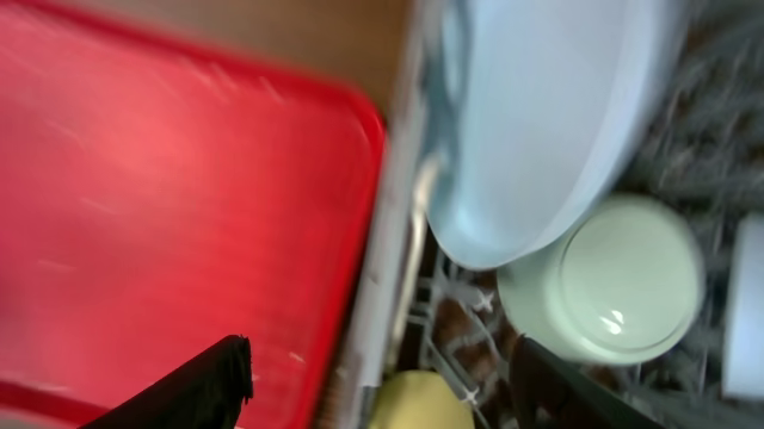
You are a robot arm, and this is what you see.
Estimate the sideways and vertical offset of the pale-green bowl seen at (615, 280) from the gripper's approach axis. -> Aligning the claw with the pale-green bowl seen at (615, 280) in the tool frame takes 141mm right and 61mm down.
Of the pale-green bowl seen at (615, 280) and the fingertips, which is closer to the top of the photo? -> The pale-green bowl seen at (615, 280) is nearer the top of the photo than the fingertips.
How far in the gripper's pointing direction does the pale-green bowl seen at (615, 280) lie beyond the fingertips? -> About 122mm along the axis.
